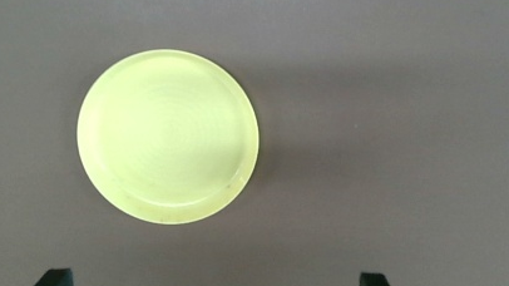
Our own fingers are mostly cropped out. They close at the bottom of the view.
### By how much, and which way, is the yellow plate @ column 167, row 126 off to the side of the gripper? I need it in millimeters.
Around 75 millimeters left.

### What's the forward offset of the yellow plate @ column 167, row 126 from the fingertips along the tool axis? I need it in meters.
It's 0.346 meters.

